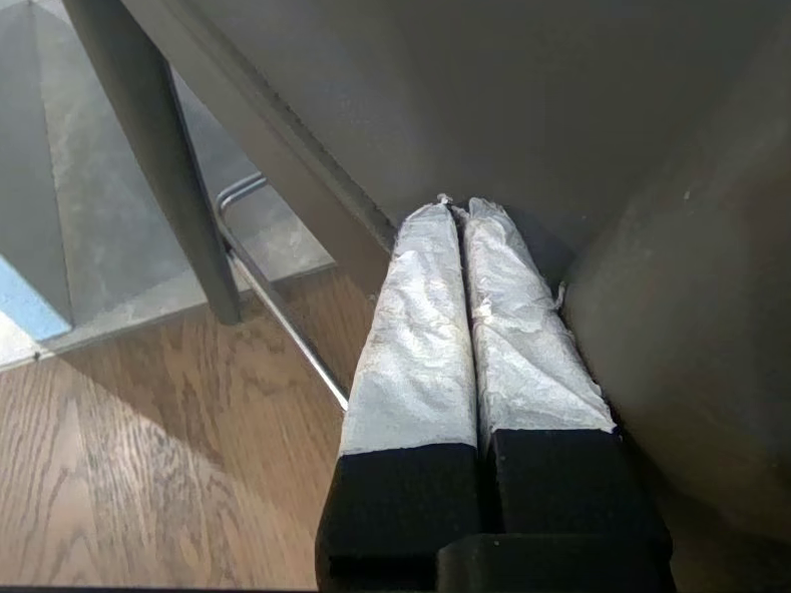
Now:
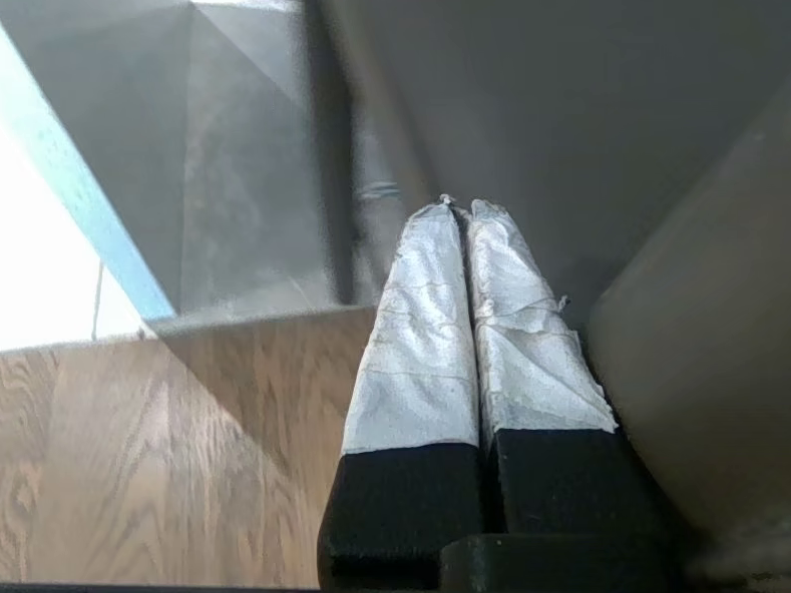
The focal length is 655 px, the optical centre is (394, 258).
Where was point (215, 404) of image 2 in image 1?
[130, 411]
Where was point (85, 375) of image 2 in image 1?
out of view
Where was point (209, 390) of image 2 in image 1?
[121, 398]
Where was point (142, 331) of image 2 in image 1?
[36, 352]
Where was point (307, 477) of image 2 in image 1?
[242, 465]
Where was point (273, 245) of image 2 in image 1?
[164, 238]
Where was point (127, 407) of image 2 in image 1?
[35, 435]
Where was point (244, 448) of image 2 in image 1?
[170, 450]
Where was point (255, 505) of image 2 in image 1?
[192, 506]
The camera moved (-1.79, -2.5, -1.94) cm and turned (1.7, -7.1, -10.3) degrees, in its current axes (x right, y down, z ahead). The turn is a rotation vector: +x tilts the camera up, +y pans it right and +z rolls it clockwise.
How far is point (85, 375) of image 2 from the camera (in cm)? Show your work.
Match in image 1: out of view, so can't triangulate
Depth: about 76.1 cm
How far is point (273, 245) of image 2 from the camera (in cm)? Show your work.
Match in image 1: (164, 238)
Lens distortion: small
Without the rotation = (164, 238) rotated by (-1.7, 7.1, 10.3) degrees = (257, 225)
Shift in y = 225 - 245 = -20 px
Pixels from centre = 225 - 258 = -33 px
Depth = (focal length * move down - pixels from centre * move ahead) / shift = (655 * (-2.5) - (-33) * (-1.94)) / (-20) = (-1637.5 - 64.02) / (-20) = -1701.52 / (-20) = 85.1 cm
